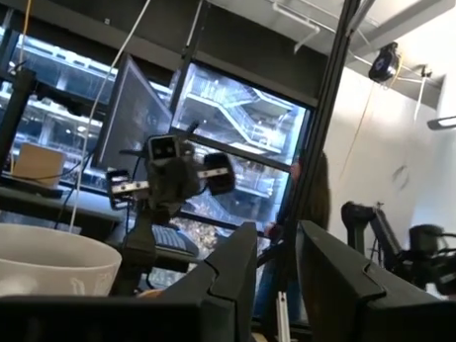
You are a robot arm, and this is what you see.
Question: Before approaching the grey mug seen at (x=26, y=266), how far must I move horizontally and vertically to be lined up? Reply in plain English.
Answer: 12.8 cm to the left and 4.6 cm down should do it.

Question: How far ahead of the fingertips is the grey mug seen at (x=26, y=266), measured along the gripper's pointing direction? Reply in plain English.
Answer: I'd say 4.6 cm.

